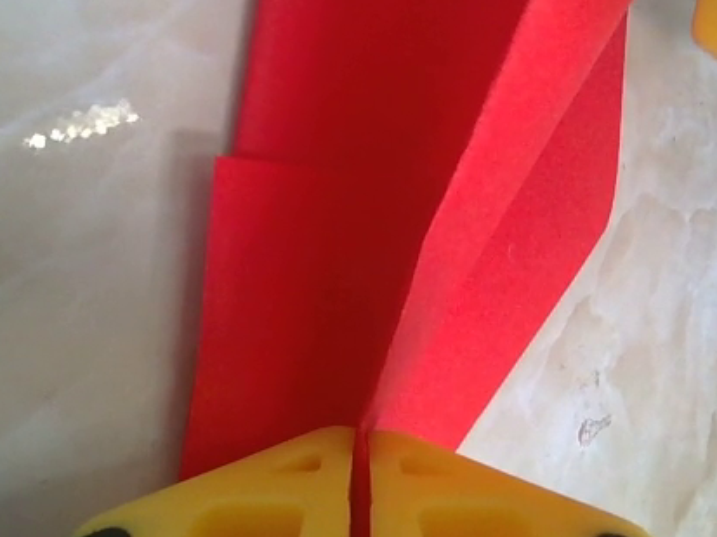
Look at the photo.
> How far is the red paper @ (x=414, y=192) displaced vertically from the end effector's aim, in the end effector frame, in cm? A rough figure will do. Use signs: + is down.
-4
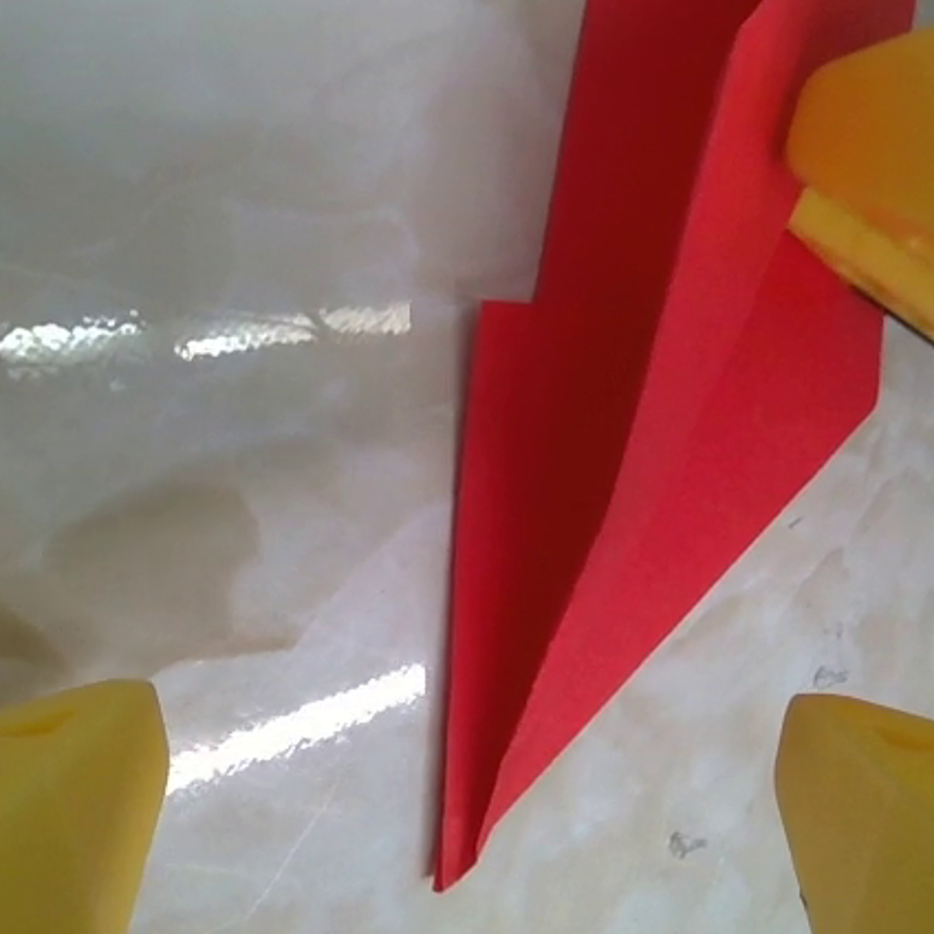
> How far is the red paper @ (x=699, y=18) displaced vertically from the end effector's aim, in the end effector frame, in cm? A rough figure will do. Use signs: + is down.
-7
